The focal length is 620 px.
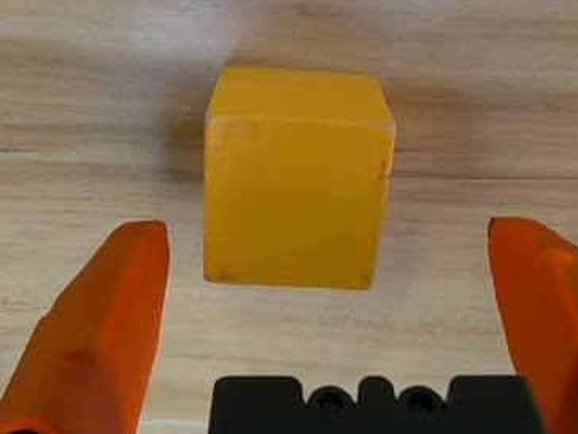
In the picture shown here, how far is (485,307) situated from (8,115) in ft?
0.488

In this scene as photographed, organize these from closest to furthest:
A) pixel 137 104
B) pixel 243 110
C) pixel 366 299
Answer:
pixel 243 110, pixel 137 104, pixel 366 299

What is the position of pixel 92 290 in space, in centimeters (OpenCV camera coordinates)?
(-3.6, 1.3, 11.4)

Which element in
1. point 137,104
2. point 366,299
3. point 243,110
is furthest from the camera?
point 366,299

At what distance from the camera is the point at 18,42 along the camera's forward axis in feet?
0.505

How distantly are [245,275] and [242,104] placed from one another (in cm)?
3.8

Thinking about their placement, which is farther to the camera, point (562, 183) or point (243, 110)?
point (562, 183)

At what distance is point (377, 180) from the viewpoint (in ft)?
0.418

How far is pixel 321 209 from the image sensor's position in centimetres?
13.1

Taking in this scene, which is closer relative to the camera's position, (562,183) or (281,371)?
(562,183)

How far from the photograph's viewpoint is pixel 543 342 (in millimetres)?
120

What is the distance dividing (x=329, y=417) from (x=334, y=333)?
0.121 metres

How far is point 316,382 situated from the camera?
20.8 cm

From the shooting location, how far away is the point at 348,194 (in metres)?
0.129

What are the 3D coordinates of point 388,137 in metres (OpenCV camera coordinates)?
(0.020, -0.016, 0.123)

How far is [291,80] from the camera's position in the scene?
147mm

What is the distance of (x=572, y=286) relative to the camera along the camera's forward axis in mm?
114

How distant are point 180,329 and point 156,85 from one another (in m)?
0.078

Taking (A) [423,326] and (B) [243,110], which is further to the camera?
(A) [423,326]

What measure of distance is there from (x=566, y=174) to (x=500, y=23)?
1.91 inches

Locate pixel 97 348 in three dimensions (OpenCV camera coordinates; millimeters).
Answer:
(-31, 21, 102)

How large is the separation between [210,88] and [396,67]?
0.048 metres

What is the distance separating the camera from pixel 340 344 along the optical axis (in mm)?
200
